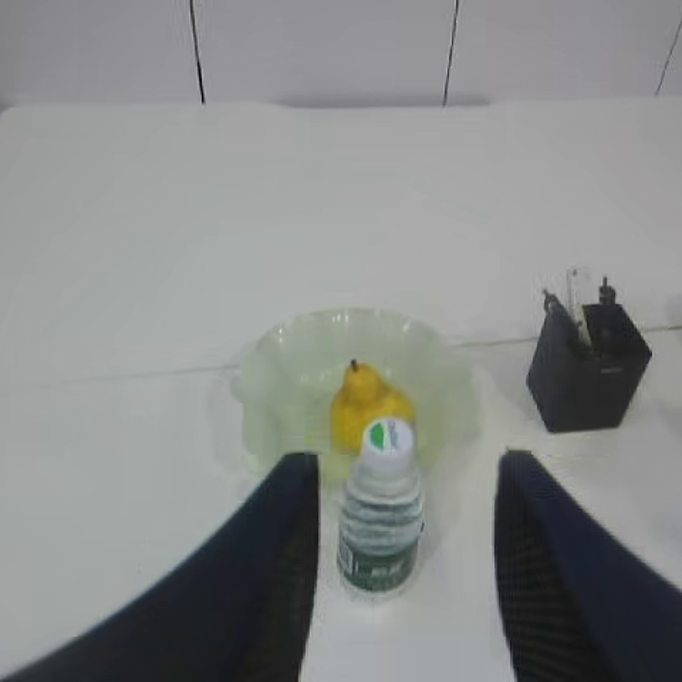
Seen from the wrist camera, the bottle is offset from the fingertips by 0.5 inches to the left.
Aligning the fingers with the bottle, as seen in the wrist camera, takes a vertical move of 8.5 inches down.
